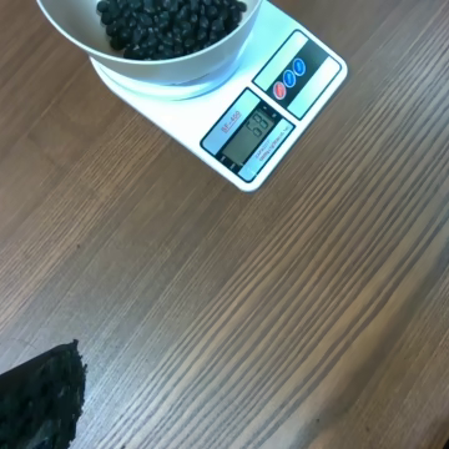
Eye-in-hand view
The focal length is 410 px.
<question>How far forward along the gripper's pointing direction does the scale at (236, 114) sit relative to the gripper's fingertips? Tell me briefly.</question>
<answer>Approx. 0.279 m.</answer>
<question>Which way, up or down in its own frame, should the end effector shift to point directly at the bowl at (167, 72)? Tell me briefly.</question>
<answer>The gripper should go up.</answer>
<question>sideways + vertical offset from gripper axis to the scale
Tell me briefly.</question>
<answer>About 0.038 m left and 0.006 m up.</answer>
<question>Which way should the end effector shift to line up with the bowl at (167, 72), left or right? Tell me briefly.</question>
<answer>Left, no doubt.</answer>
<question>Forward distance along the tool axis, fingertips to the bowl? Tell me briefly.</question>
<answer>Approximately 0.228 m.</answer>
